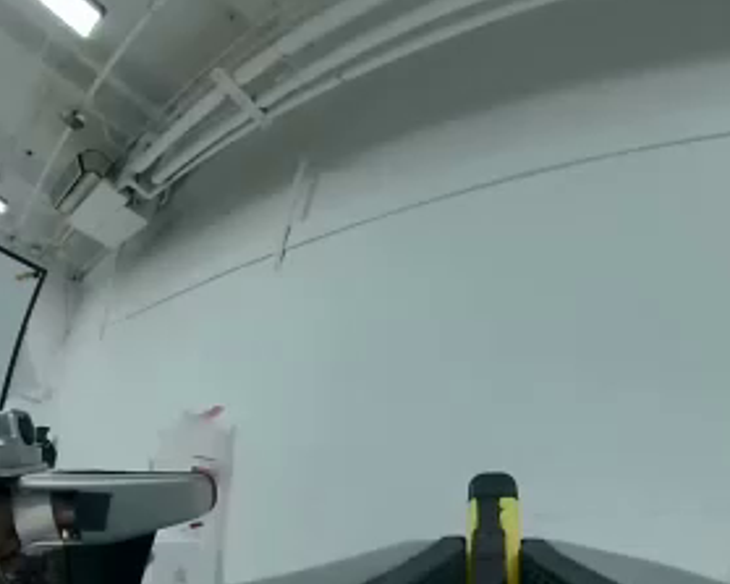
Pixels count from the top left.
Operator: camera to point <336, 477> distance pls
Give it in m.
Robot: 1.17 m
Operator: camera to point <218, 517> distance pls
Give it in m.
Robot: 1.42 m
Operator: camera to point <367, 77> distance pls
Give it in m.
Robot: 2.28 m
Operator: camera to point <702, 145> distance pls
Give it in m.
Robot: 0.88 m
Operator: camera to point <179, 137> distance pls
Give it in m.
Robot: 2.39 m
